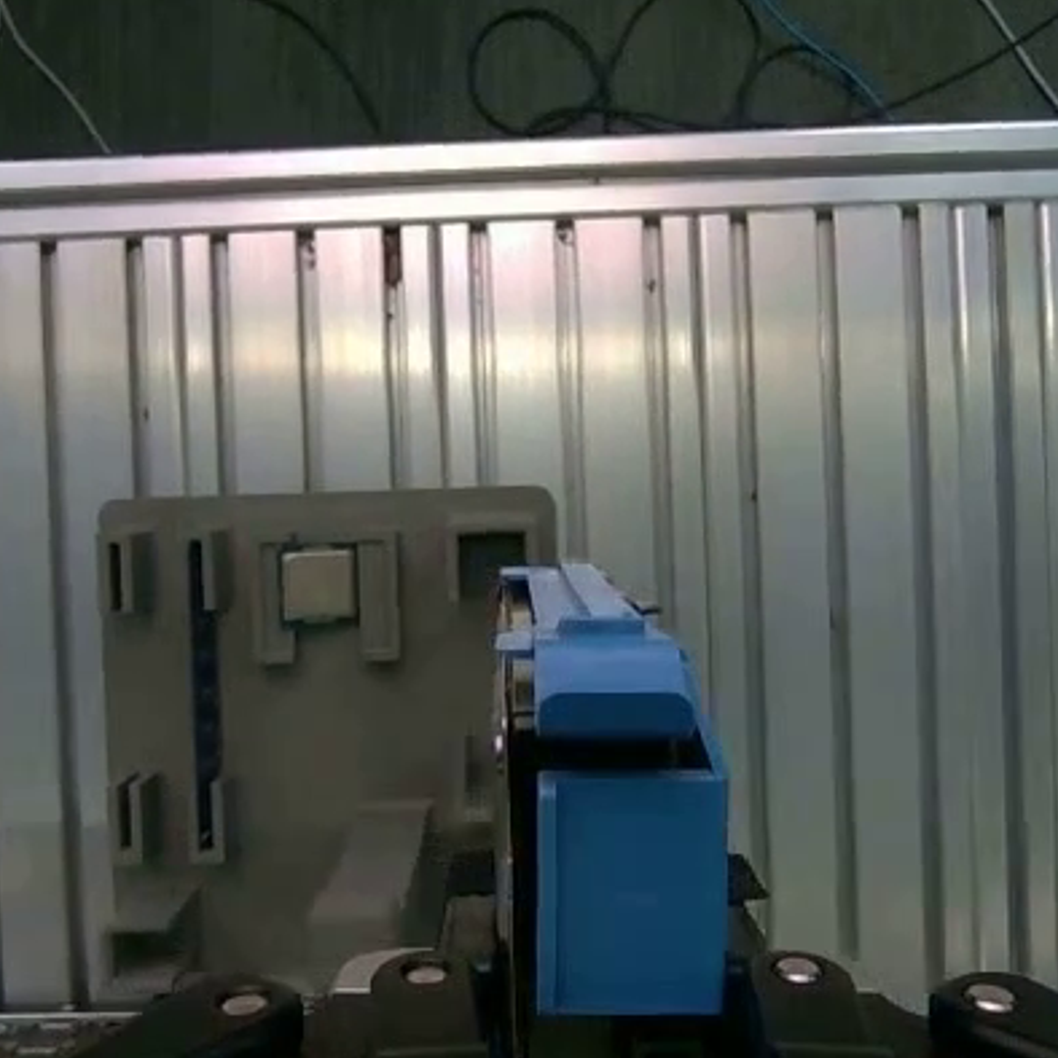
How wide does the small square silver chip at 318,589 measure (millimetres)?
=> Probably around 33 millimetres.
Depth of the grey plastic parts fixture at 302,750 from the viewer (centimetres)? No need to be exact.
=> Approximately 48 centimetres.
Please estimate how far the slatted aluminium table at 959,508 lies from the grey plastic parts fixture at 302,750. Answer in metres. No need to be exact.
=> Close to 0.32 metres.
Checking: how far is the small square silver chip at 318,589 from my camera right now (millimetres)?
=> Close to 475 millimetres.
